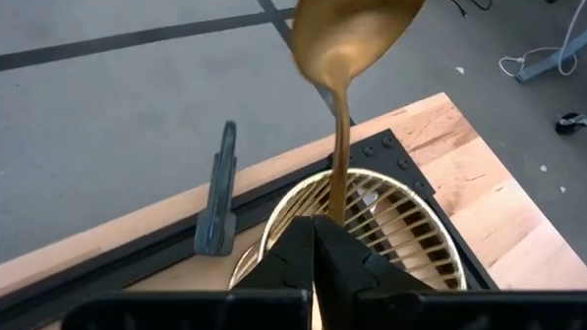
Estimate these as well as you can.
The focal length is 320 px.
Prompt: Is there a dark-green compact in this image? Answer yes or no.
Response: No.

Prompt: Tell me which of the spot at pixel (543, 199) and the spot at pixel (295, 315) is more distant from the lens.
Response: The spot at pixel (543, 199).

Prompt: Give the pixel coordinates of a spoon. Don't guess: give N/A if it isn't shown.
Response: (351, 34)

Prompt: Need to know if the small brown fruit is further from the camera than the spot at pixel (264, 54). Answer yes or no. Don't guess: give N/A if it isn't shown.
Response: N/A

